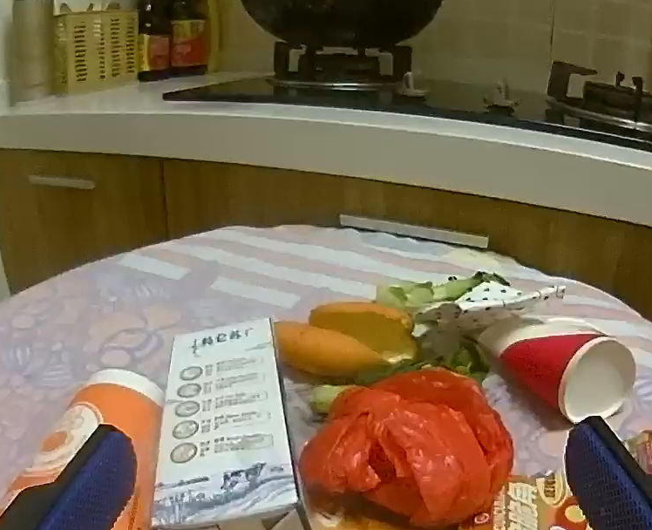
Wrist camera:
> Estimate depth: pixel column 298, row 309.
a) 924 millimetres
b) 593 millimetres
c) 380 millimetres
c)
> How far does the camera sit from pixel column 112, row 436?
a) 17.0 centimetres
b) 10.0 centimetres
b)
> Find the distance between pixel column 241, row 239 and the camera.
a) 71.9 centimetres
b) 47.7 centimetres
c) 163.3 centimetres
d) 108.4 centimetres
b)
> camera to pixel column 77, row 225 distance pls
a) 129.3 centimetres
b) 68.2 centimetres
b)
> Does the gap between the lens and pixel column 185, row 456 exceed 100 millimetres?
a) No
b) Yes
b)
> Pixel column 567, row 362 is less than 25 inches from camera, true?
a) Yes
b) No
a)
